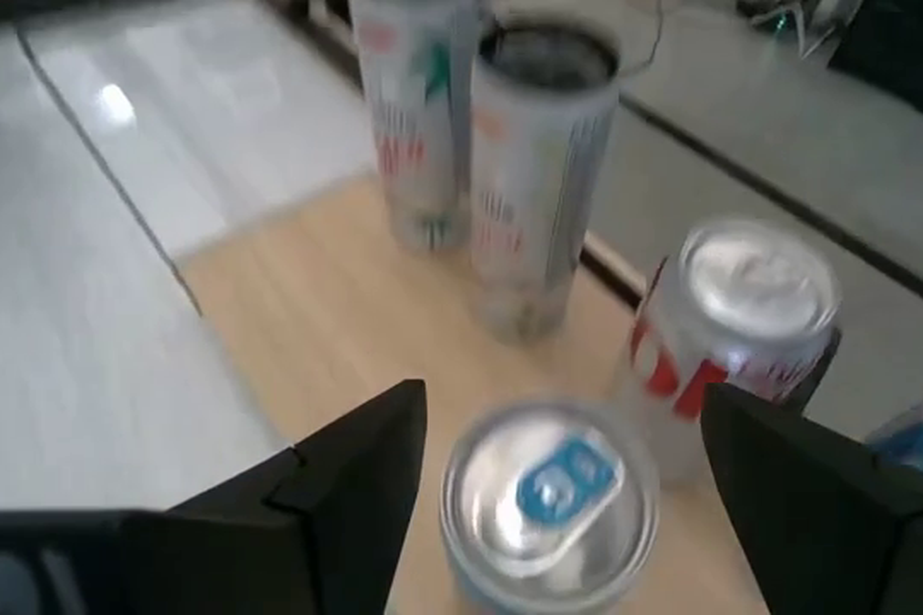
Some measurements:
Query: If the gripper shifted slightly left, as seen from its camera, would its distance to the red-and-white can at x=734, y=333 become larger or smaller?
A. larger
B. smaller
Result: A
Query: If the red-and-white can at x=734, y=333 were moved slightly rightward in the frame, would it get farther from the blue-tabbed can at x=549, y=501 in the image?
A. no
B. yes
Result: B
